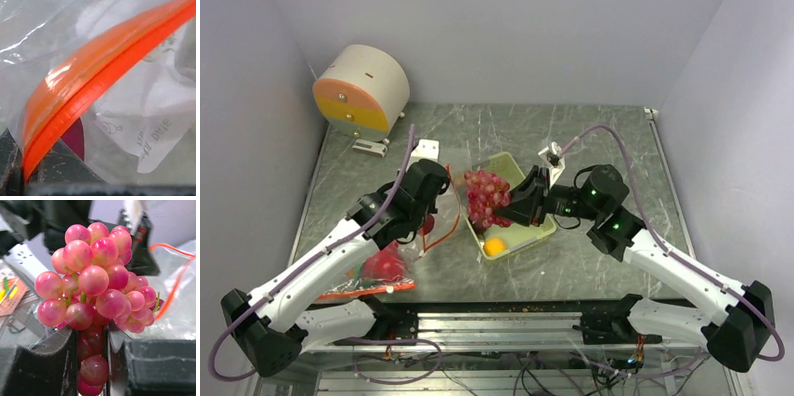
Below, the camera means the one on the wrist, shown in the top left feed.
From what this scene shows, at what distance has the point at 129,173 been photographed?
0.36m

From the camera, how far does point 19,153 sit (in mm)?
96

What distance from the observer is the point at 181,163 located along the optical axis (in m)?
0.36

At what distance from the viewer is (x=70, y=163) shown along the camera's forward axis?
8.9 centimetres

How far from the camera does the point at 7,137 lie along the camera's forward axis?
0.11 m

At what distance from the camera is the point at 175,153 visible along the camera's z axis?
0.36 m

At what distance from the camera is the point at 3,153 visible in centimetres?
9.5
